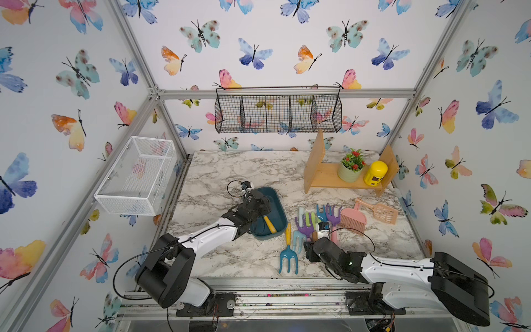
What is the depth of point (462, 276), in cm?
43.6
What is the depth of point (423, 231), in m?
0.980
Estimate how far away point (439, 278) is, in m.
0.436
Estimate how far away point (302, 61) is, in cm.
87.8
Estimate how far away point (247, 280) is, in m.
0.824
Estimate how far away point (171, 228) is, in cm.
94.8
